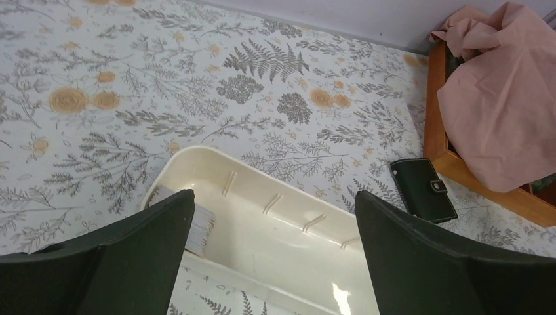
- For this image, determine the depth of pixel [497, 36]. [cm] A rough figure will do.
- around 43 cm
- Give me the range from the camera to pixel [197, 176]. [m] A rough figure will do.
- around 0.33 m
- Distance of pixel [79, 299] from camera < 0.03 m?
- no
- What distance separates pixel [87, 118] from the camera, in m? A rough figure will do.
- around 0.34 m
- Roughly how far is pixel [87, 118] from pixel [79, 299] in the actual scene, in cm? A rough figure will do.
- around 34 cm
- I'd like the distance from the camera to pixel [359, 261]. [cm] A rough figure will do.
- around 36 cm
